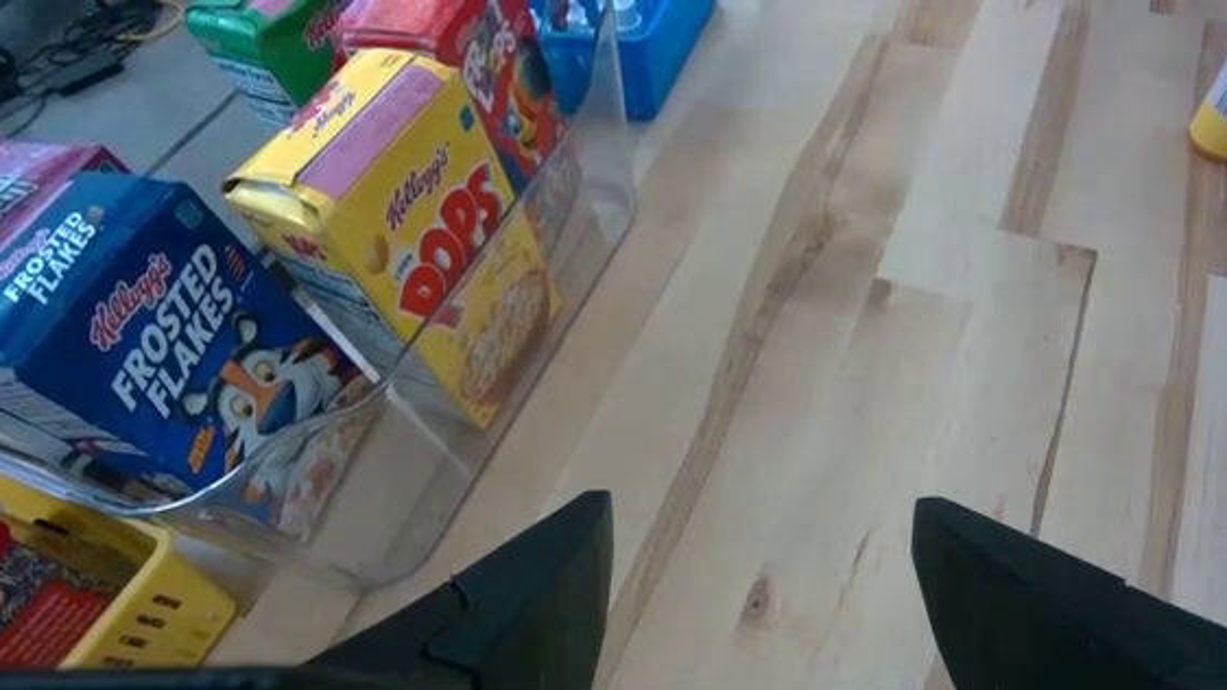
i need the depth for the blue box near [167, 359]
Around 8.4 inches
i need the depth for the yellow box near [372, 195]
Around 8.2 inches
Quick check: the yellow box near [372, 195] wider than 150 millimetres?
No
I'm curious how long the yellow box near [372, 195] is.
Around 4.8 inches
